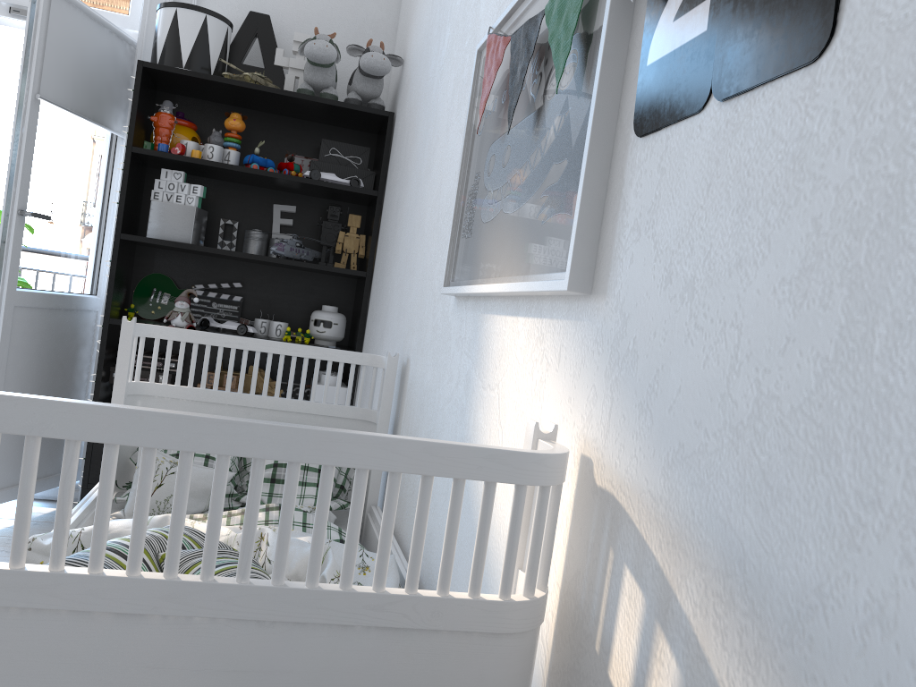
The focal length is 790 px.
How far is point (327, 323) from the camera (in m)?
3.05
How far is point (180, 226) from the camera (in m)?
2.86
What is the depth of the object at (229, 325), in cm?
299.2
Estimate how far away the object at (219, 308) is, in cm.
312.0
